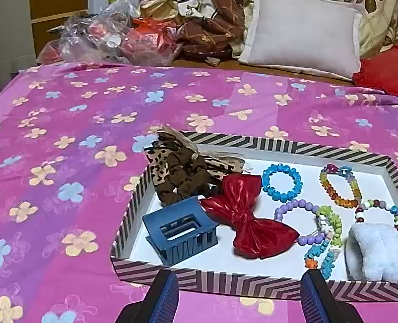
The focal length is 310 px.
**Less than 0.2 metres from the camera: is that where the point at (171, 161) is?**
no

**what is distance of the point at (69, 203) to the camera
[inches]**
about 14.4 inches

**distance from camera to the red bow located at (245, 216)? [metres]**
about 0.314 metres

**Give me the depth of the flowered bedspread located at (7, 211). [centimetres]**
about 35.4 centimetres

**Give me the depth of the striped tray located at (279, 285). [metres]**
about 0.235 metres

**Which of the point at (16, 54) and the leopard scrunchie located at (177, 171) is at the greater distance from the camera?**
the point at (16, 54)

